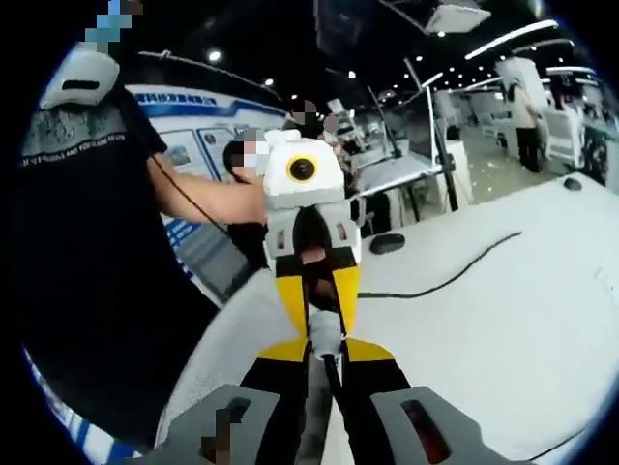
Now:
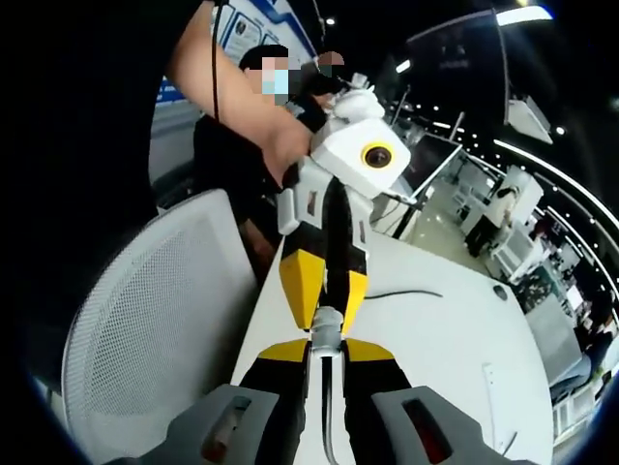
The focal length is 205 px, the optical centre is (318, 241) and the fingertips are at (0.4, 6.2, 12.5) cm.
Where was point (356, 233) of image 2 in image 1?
[335, 236]
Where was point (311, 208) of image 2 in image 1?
[282, 243]
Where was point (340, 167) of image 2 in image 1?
[289, 198]
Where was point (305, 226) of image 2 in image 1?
[279, 259]
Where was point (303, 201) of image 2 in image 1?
[273, 243]
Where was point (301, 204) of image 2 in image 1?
[272, 246]
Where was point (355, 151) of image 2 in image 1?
[285, 180]
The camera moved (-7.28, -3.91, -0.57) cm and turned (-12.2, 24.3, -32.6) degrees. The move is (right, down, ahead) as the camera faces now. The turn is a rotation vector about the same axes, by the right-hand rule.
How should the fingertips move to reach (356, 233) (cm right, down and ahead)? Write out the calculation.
Same point in image 1: (335, 236)
Lens distortion: small
Corrected for the turn = (335, 236) rotated by (12.2, -24.3, 32.6) degrees = (262, 177)
Parallax in x = 262 − 356 = -94 px
Pixels from centre = 262 − 318 = -56 px
Depth = (focal length × move right − pixels from centre × move ahead) ÷ parallax = (205 × (-7.28) − (-56) × (-0.57)) ÷ (-94) = (-1492.4 − 31.92) ÷ (-94) = -1524.32 ÷ (-94) = 16.2 cm
Right of the camera = (x − centre x) × depth ÷ focal length = (356 − 318) × 16.2 ÷ 205 = 3.0 cm
Down from the camera = (y − centre y) × depth ÷ focal length = (233 − 241) × 16.2 ÷ 205 = -0.6 cm
From the fingertips = (right, down, depth) − fingertips = (3.0, -0.6, 16.2) − (0.4, 6.2, 12.5) = (2.6, -6.8, 3.7) cm
Between the fingers? no
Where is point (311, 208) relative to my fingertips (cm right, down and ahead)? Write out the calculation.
Same point in image 1: (282, 243)
Lens distortion: small
Corrected for the turn = (282, 243) rotated by (12.2, -24.3, 32.6) degrees = (200, 144)
Parallax in x = 200 − 311 = -111 px
Pixels from centre = 200 − 318 = -118 px
Depth = (focal length × move right − pixels from centre × move ahead) ÷ parallax = (205 × (-7.28) − (-118) × (-0.57)) ÷ (-111) = (-1492.4 − 67.26) ÷ (-111) = -1559.66 ÷ (-111) = 14.1 cm
Right of the camera = (x − centre x) × depth ÷ focal length = (311 − 318) × 14.1 ÷ 205 = -0.5 cm
Down from the camera = (y − centre y) × depth ÷ focal length = (208 − 241) × 14.1 ÷ 205 = -2.3 cm
From the fingertips = (right, down, depth) − fingertips = (-0.5, -2.3, 14.1) − (0.4, 6.2, 12.5) = (-0.9, -8.5, 1.6) cm
Between the fingers? no
